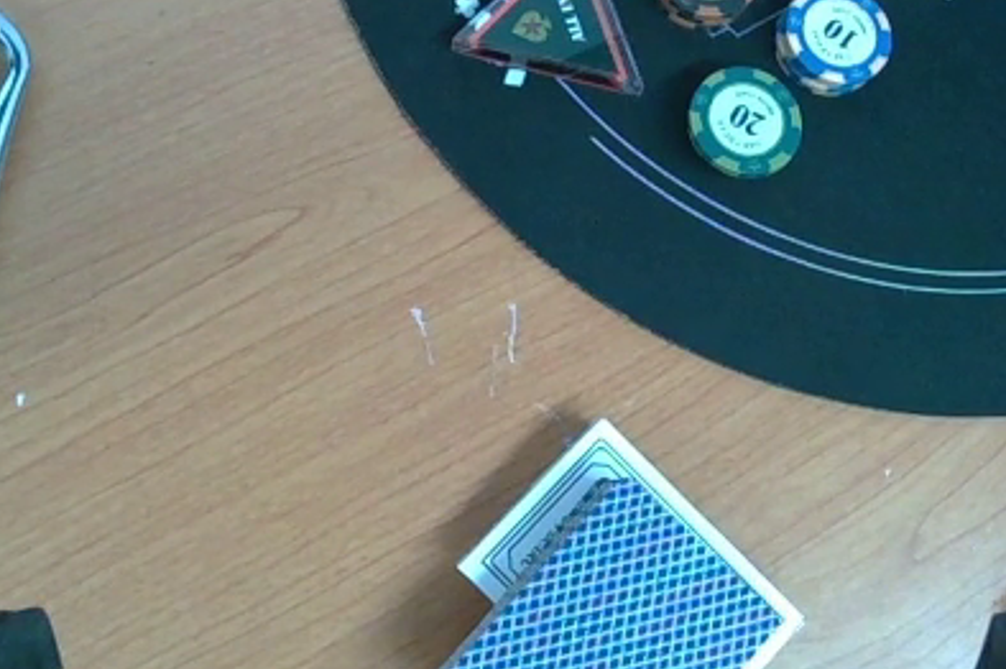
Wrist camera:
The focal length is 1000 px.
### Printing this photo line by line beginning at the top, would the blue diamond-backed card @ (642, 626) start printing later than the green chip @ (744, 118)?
Yes.

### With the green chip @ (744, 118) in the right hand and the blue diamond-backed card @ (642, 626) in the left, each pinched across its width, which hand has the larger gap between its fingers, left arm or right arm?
Left arm.

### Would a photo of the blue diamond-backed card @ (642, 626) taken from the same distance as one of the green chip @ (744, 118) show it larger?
Yes.

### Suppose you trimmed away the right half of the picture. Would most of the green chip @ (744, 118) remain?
No.

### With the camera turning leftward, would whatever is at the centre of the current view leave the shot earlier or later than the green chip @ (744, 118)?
Later.

